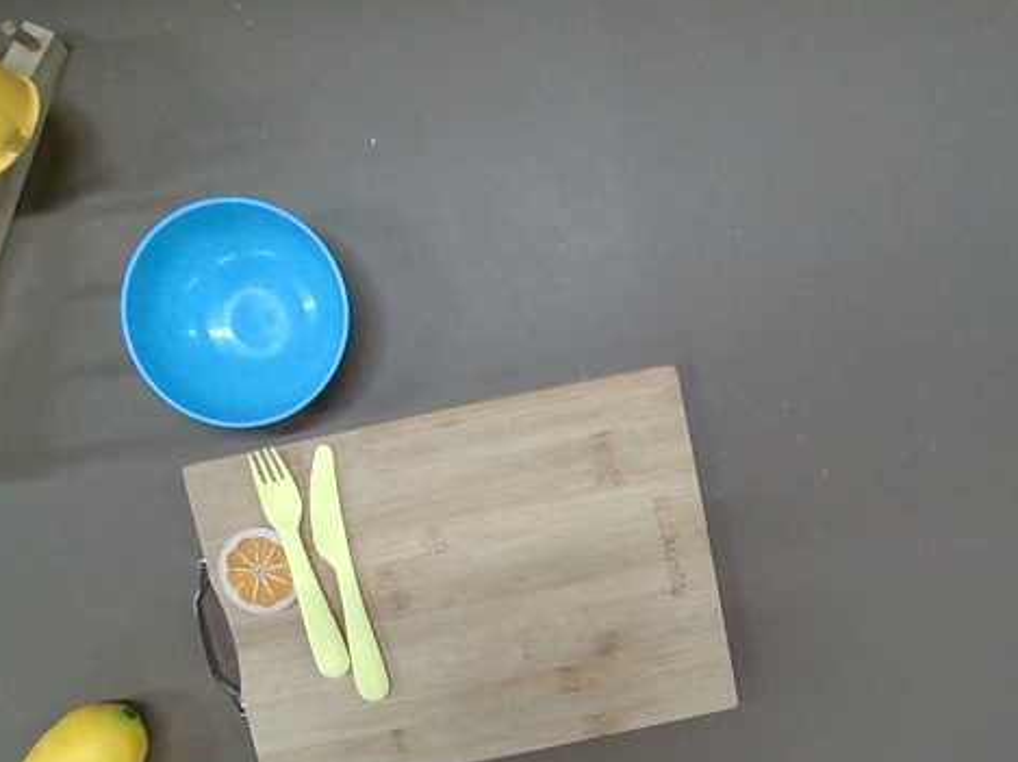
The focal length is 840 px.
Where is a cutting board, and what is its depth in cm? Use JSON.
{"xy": [528, 532], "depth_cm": 55.7}
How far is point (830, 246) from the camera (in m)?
0.55
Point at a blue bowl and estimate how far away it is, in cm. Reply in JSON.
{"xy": [235, 296], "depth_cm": 53.5}
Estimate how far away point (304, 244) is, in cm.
50.6
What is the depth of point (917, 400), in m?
0.56
